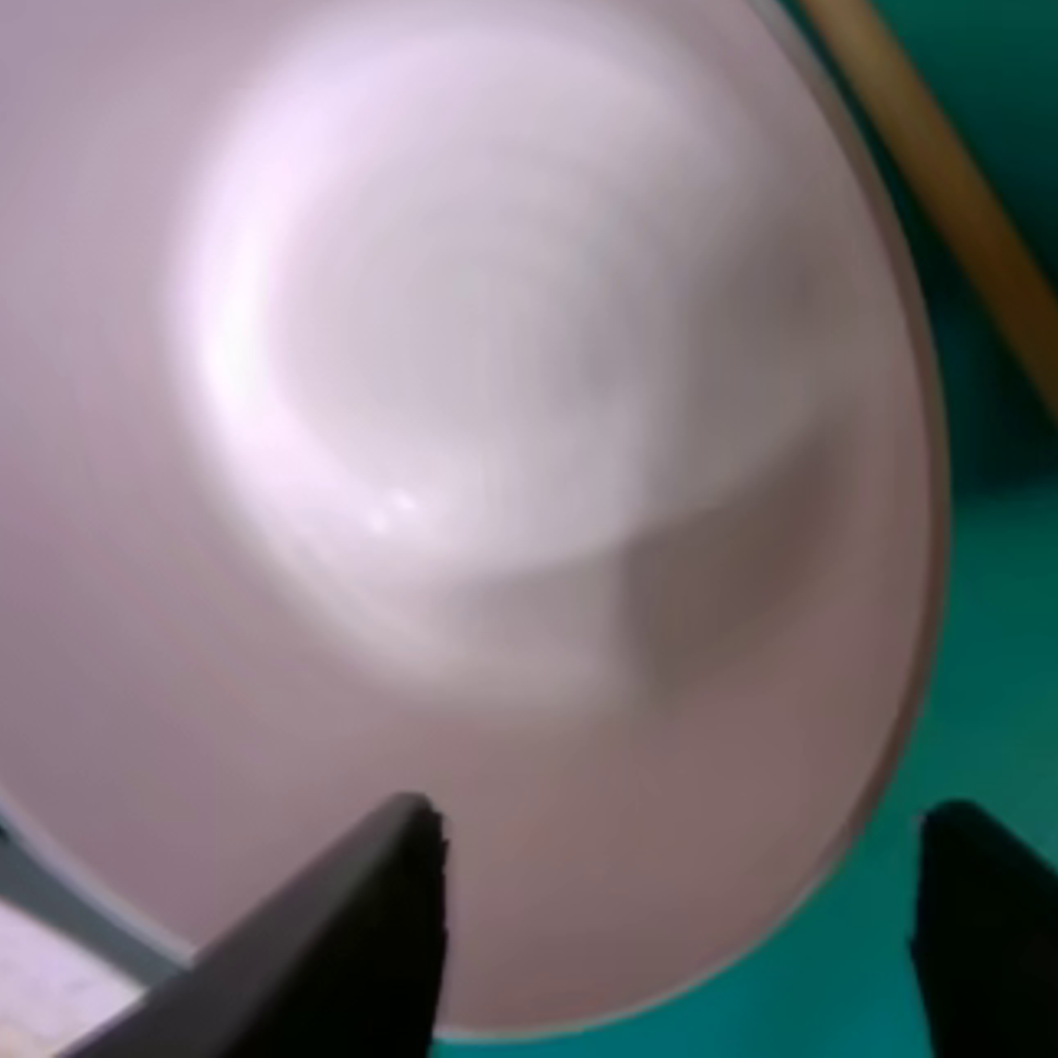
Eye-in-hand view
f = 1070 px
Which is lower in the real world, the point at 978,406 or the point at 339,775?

point at 978,406

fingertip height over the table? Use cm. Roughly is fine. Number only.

5

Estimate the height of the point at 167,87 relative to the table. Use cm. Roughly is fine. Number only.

2

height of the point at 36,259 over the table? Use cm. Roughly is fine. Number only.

3

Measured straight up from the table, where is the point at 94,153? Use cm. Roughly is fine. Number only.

3

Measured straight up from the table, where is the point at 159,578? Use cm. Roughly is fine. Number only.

2

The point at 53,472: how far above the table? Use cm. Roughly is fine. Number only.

3

